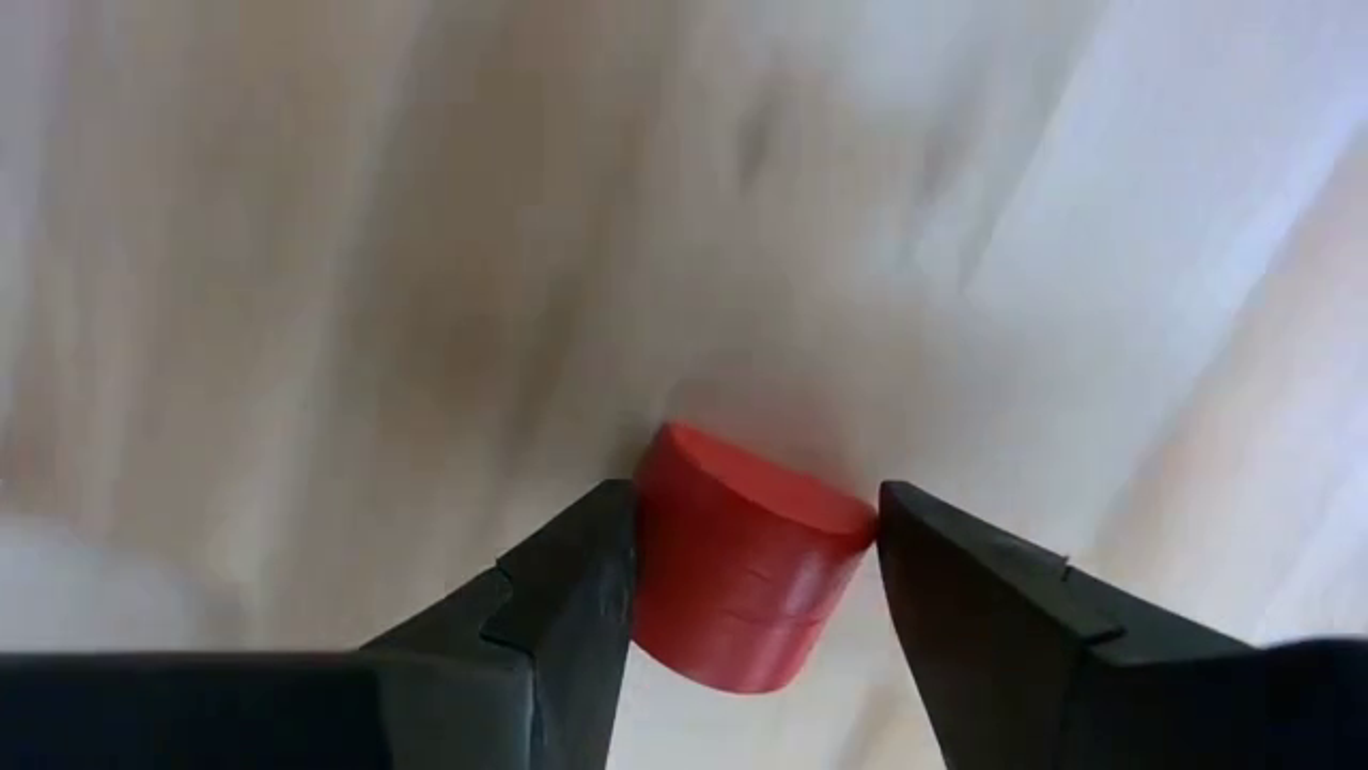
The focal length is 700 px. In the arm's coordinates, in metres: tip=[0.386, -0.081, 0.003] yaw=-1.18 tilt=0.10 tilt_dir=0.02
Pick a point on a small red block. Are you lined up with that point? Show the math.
Small red block: at (747, 576)
Where the gripper would land: (762, 506)
Error right in the image: about -0.004 m
Error up in the image: about -0.004 m
Image right, in the arm's axes = (cos(yaw), sin(yaw)) = (cos(-1.18), sin(-1.18)) = (0.381, -0.925)
Image up, in the arm's axes = (-sin(yaw), cos(yaw)) = (0.925, 0.381)
Move = error right * image right + error up * image up = -0.004 * (0.381, -0.925) + (-0.004) * (0.925, 0.381) = (-0.005, 0.002) m
Goal = tip + move = (0.386, -0.081) + (-0.005, 0.002) = (0.381, -0.079) m
Distance to move = sqrt((-0.005)^2 + 0.002^2) = 0.005 m
Lined up (within 0.02 m)? 0.005 < 0.02, so yes
